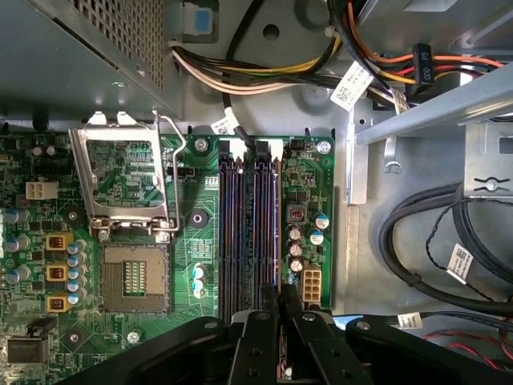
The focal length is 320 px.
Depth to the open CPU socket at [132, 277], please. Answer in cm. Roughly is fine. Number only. 19
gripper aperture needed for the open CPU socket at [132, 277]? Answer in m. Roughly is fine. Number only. 0.04
